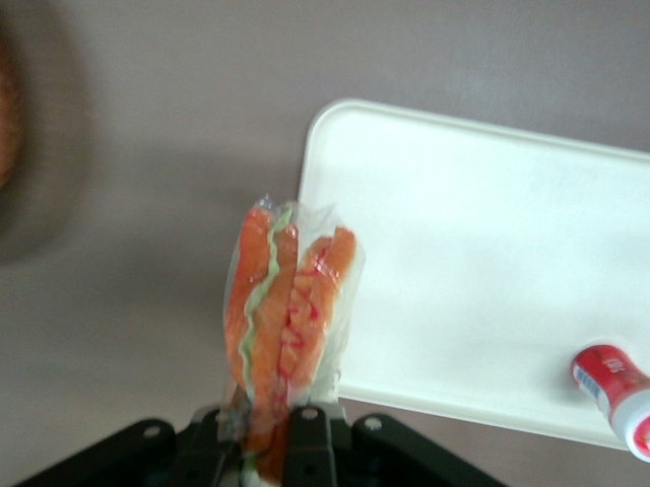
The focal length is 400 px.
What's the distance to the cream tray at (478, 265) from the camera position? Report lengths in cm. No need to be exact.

The camera is 34 cm from the cream tray at (478, 265).

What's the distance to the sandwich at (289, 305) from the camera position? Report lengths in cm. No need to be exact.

The camera is 15 cm from the sandwich at (289, 305).

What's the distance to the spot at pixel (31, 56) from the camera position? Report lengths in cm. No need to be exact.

The camera is 32 cm from the spot at pixel (31, 56).

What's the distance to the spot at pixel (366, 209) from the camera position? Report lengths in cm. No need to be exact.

The camera is 33 cm from the spot at pixel (366, 209).

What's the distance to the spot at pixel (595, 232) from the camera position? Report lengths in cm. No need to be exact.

The camera is 33 cm from the spot at pixel (595, 232).

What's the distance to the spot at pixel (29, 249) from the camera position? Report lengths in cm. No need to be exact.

The camera is 37 cm from the spot at pixel (29, 249).

